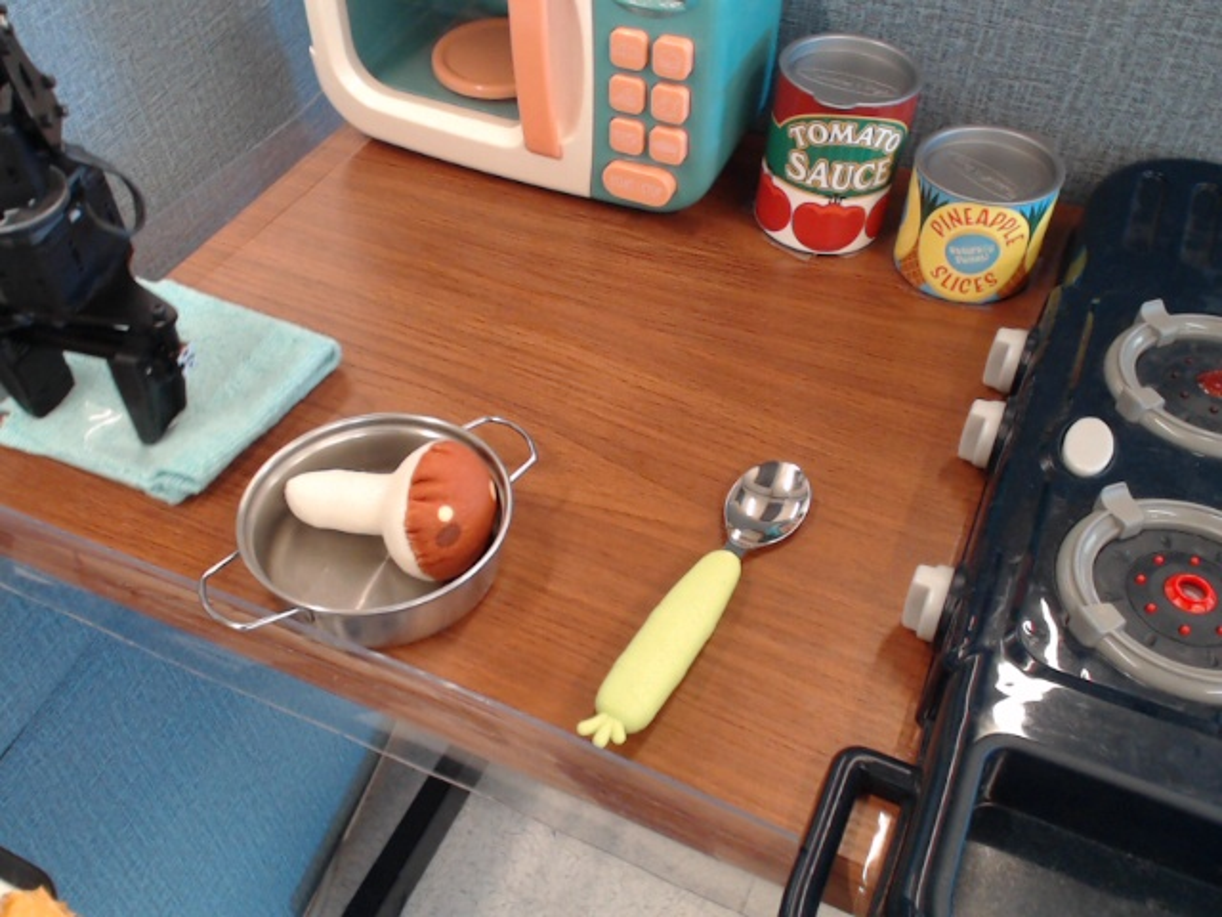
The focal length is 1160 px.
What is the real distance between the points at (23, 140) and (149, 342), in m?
0.086
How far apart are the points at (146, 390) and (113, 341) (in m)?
0.025
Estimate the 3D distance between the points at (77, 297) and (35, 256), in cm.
2.7
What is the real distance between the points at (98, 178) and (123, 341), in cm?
6.3
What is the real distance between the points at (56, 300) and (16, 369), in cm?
6.0
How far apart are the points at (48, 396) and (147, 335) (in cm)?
8.1
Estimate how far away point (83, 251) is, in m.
0.444
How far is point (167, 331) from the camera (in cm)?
45.0
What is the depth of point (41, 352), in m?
0.492
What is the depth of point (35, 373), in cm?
49.1
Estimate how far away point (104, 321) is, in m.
0.444
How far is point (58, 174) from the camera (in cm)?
43.4
